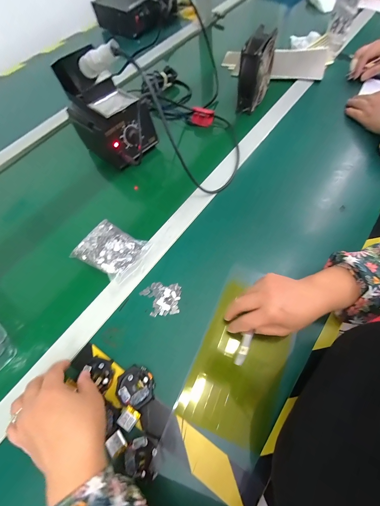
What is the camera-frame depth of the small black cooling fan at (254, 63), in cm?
50.9
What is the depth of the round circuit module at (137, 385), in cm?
30.2
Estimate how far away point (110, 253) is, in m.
0.37
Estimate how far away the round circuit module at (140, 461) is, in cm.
27.1
